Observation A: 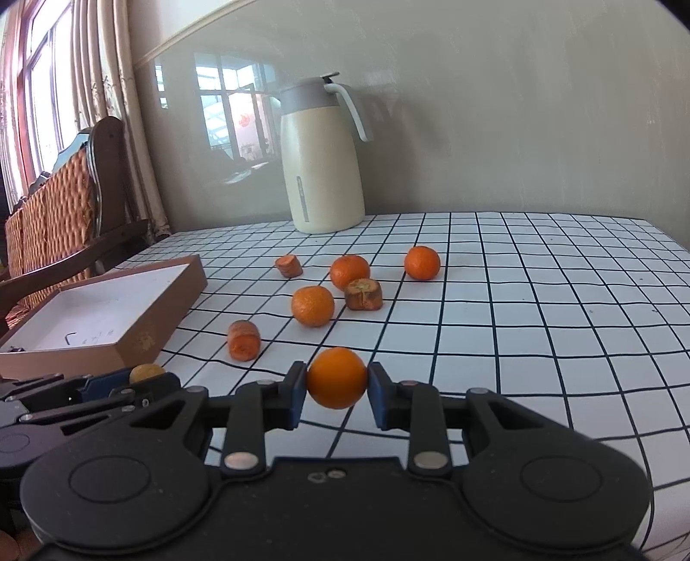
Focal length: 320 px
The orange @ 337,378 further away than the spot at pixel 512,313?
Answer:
No.
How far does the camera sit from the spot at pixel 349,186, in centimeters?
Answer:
52
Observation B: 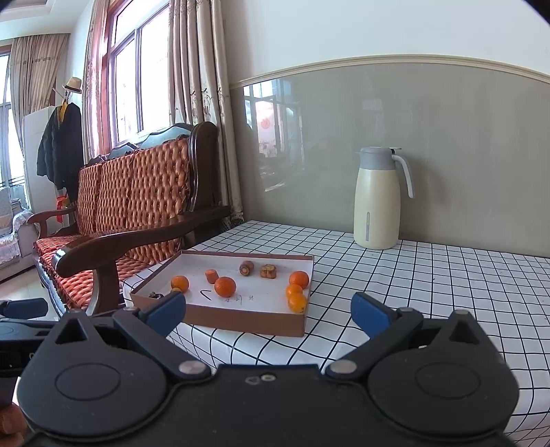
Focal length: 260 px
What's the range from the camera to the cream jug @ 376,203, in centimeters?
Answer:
62
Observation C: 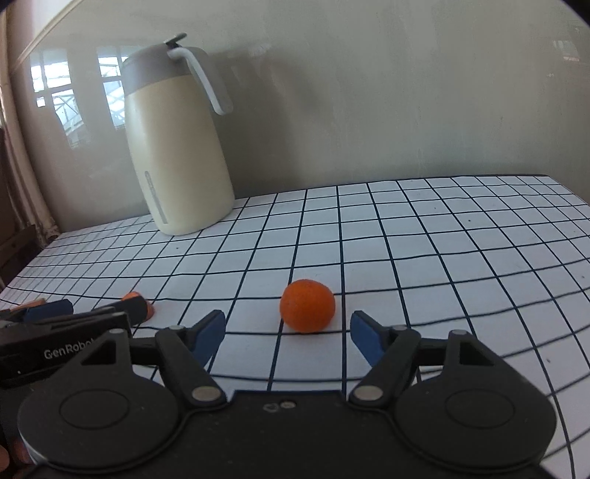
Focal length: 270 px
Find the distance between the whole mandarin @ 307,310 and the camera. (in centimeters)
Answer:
18
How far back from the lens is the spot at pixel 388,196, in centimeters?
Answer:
35
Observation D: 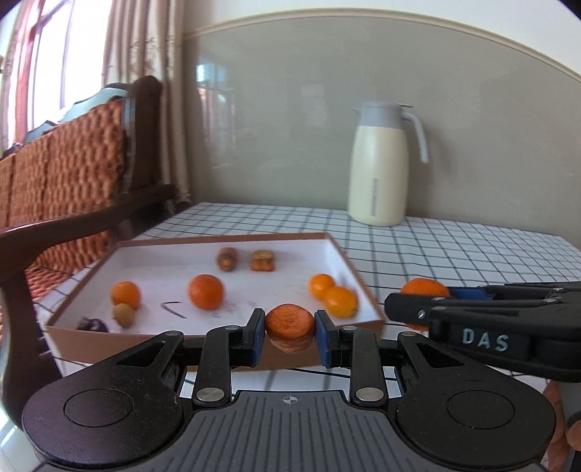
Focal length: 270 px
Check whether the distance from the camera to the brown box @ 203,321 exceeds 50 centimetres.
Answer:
No.
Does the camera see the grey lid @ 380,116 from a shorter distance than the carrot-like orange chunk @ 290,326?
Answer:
No.
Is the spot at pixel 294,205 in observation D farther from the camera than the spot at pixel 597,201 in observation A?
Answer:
Yes.
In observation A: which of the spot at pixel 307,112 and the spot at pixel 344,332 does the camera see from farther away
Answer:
spot at pixel 307,112
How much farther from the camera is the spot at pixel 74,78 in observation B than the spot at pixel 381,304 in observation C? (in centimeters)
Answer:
135
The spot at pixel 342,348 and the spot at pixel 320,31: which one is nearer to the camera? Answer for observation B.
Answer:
spot at pixel 342,348
